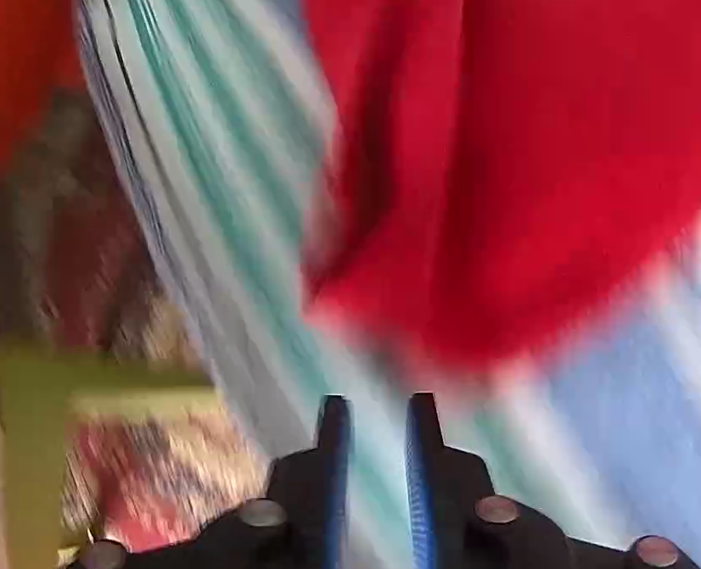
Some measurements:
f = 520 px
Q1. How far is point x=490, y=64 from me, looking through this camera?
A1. Approx. 16.1 cm.

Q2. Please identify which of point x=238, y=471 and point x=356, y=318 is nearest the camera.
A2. Point x=356, y=318.

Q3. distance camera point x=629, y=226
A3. Approx. 14.5 cm.

